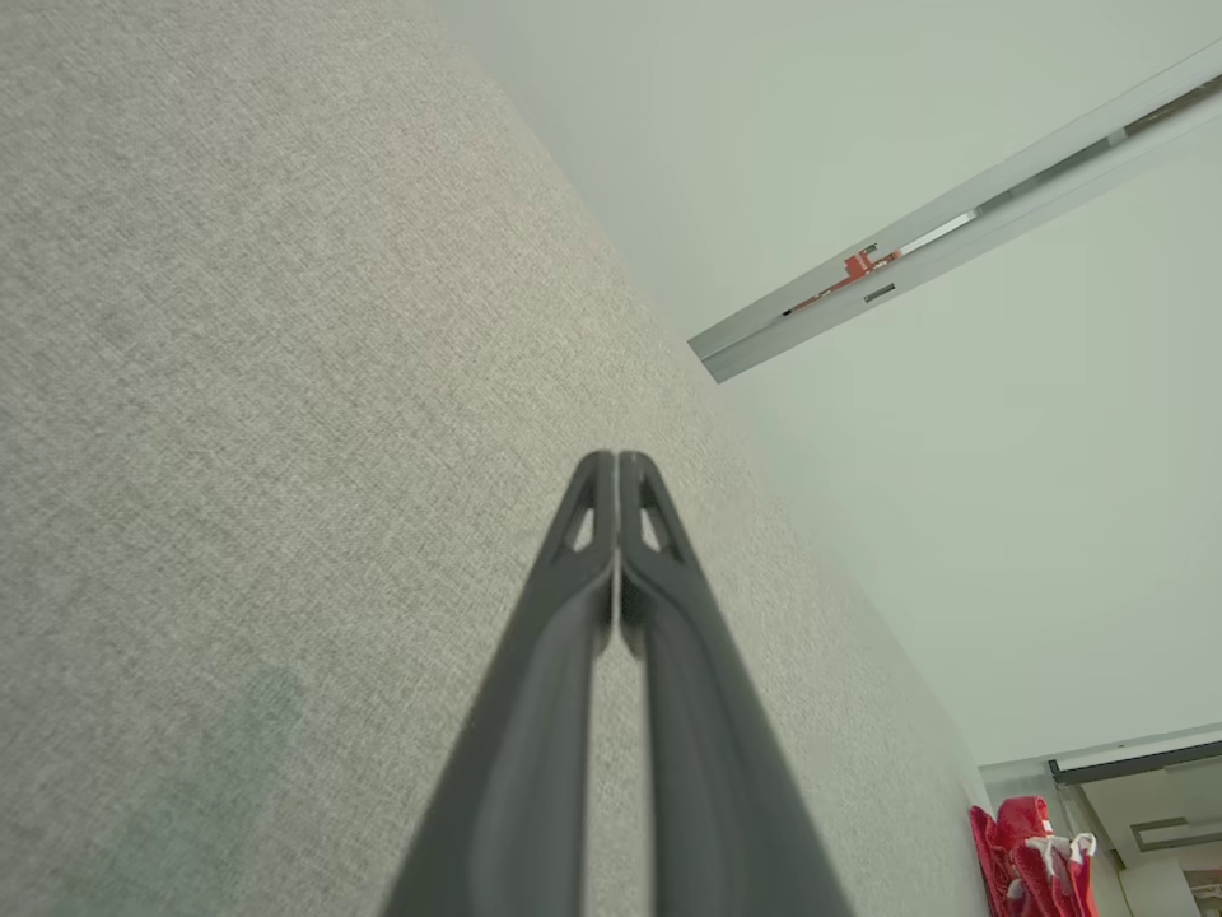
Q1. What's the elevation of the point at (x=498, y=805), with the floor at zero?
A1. roughly 11.2 cm

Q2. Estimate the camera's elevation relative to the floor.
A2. roughly 15.9 cm

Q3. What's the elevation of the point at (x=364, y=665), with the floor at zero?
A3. roughly 0.0 cm

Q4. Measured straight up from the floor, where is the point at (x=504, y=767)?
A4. roughly 11.1 cm

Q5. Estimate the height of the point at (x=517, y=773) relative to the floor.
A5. roughly 11.2 cm

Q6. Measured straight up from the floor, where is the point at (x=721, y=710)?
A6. roughly 12.4 cm

